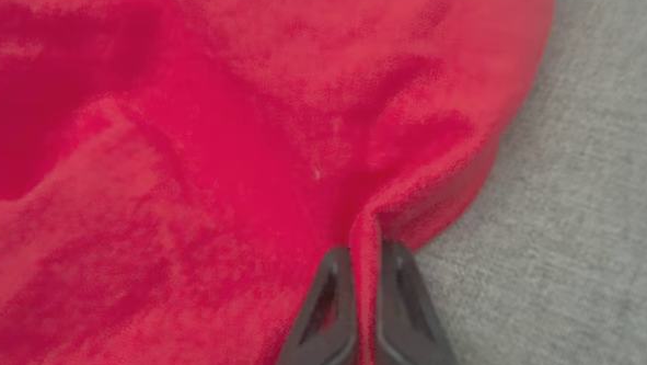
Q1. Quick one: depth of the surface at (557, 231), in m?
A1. approx. 0.095 m

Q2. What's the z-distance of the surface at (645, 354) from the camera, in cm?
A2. approx. 7.8 cm

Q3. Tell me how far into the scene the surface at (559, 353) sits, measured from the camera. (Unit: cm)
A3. approx. 8.3 cm

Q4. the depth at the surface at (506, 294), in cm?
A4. approx. 9.2 cm

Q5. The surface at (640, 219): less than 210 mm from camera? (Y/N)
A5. Y

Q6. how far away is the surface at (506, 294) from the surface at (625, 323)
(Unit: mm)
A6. approx. 19 mm

